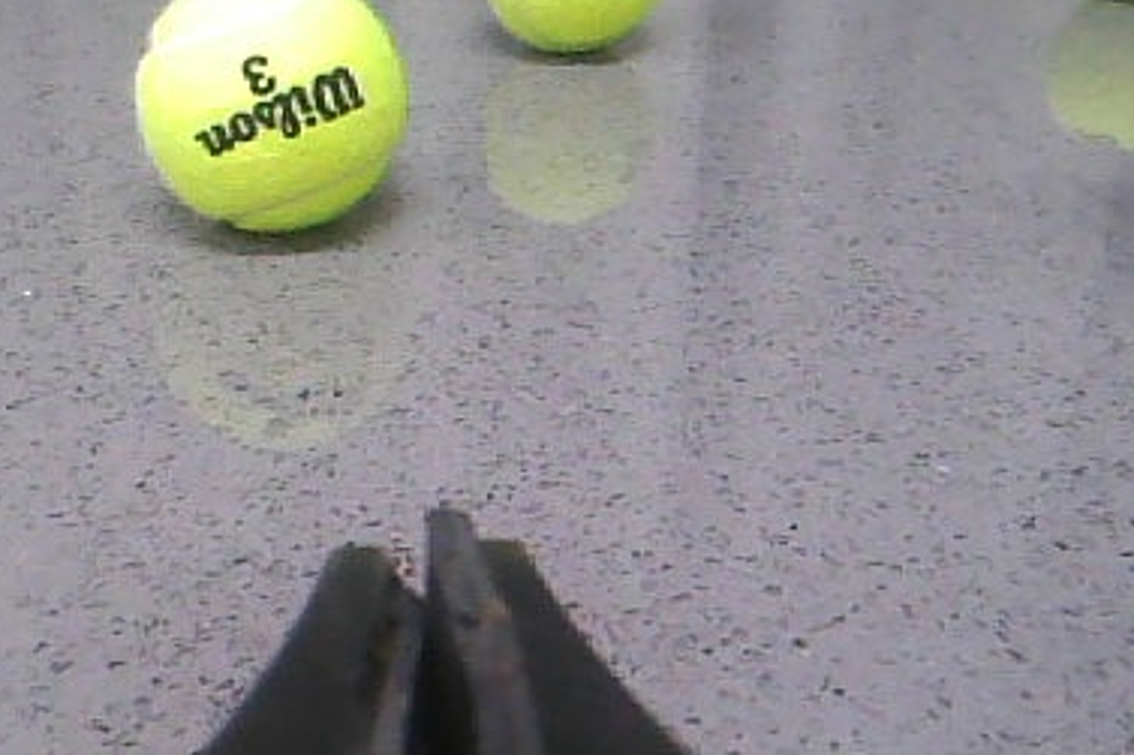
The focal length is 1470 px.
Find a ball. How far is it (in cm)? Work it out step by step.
Pixel: (269, 94)
Endpoints: (136, 97), (407, 97)
Apparent size = 407 - 136 = 271 px
Physical size ≈ 6.7 cm
Distance from the camera = focal length × physical size / apparent size = 1470 × 6.7 / 271 = 36.3 cm
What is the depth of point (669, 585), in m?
0.25
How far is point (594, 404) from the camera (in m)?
0.30
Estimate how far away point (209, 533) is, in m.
0.26
